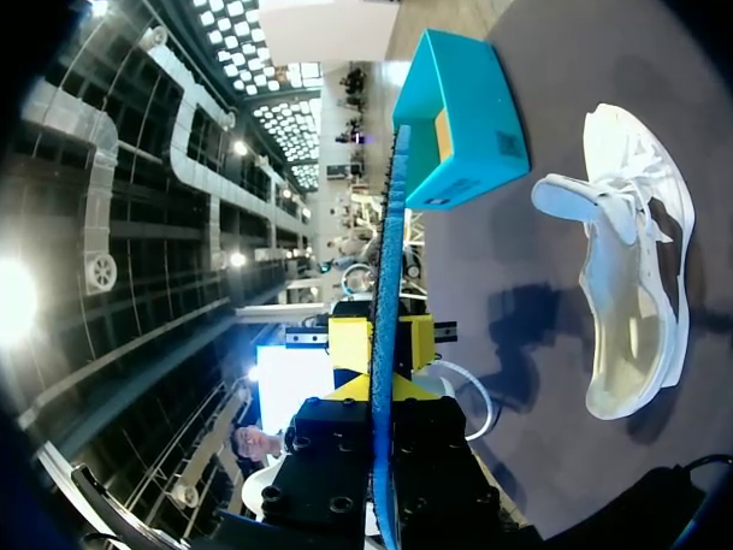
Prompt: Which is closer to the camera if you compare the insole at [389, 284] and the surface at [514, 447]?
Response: the insole at [389, 284]

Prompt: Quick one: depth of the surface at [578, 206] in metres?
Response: 0.11m

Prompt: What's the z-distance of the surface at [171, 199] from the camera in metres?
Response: 4.00m

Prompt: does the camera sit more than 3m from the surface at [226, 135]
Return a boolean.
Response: true

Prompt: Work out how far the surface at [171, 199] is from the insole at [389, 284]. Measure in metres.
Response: 5.91m

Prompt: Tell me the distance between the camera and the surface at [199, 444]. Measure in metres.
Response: 3.89m

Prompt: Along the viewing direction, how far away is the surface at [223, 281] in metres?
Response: 6.00m

